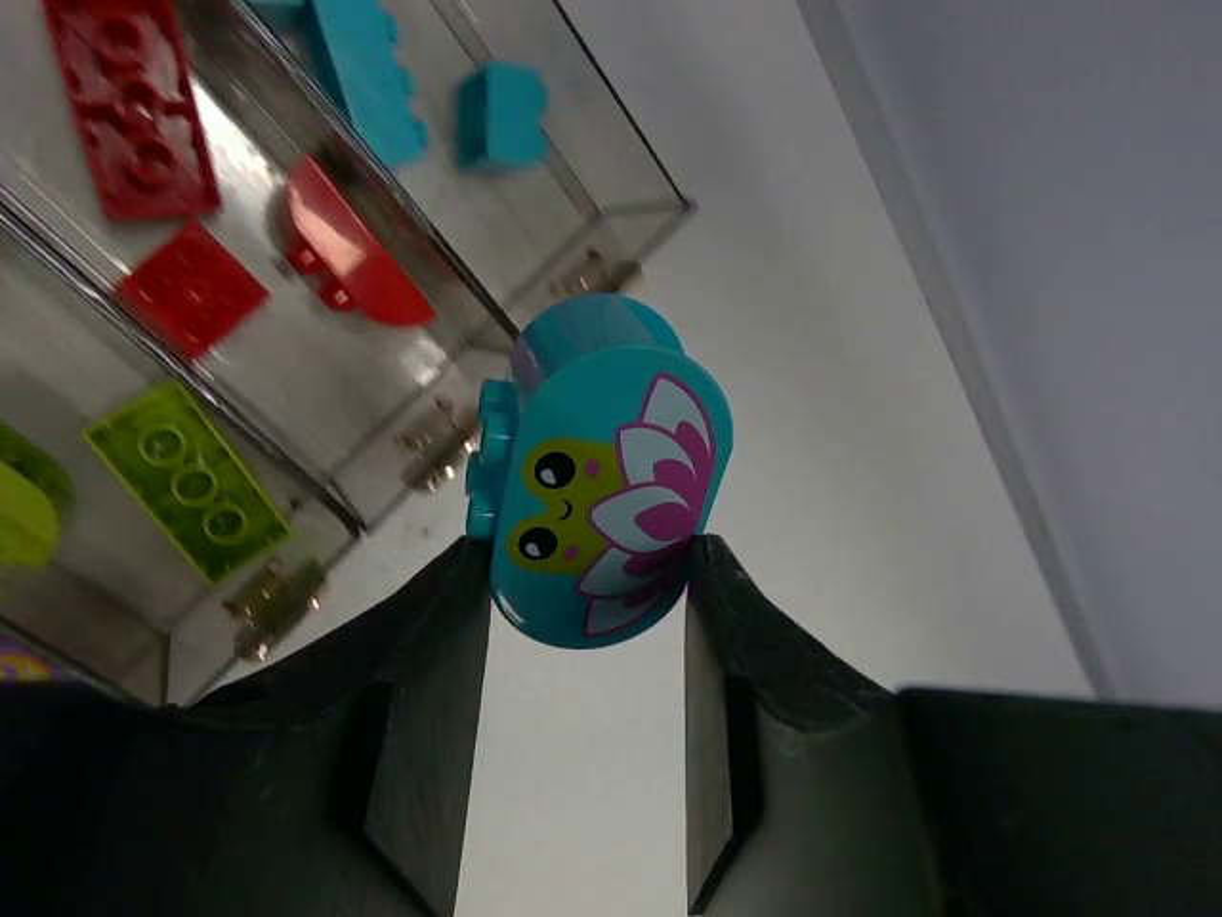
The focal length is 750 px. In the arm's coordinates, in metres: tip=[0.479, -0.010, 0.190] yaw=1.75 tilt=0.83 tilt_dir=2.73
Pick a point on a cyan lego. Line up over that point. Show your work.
Cyan lego: at (350, 33)
Spot straight below the gripper: (575, 555)
Error right in the image ≈ -0.007 m
Error up in the image ≈ 0.129 m
Image right, in the arm's axes = (cos(yaw), sin(yaw)) = (cos(1.75), sin(1.75)) = (-0.178, 0.984)
Image up, in the arm's axes = (-sin(yaw), cos(yaw)) = (-0.984, -0.178)
Move = error right · image right + error up · image up = -0.007 · (-0.178, 0.984) + 0.129 · (-0.984, -0.178) = (-0.126, -0.030) m
Target = tip + move = (0.479, -0.010) + (-0.126, -0.030) = (0.353, -0.040) m
Length of the move = √((-0.126)² + (-0.030)²) = 0.130 m
Lined up before the move (within 0.02 m)? 0.130 ≥ 0.02, so no
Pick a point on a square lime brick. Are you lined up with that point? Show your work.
Square lime brick: at (163, 447)
Spot straight below the gripper: (575, 555)
Error right in the image ≈ -0.069 m
Error up in the image ≈ 0.004 m
Image right, in the arm's axes = (cos(yaw), sin(yaw)) = (cos(1.75), sin(1.75)) = (-0.178, 0.984)
Image up, in the arm's axes = (-sin(yaw), cos(yaw)) = (-0.984, -0.178)
Move = error right · image right + error up · image up = -0.069 · (-0.178, 0.984) + 0.004 · (-0.984, -0.178) = (0.008, -0.069) m
Target = tip + move = (0.479, -0.010) + (0.008, -0.069) = (0.487, -0.079) m
Length of the move = √(0.008² + (-0.069)²) = 0.069 m
Lined up (within 0.02 m)? 0.069 ≥ 0.02, so no
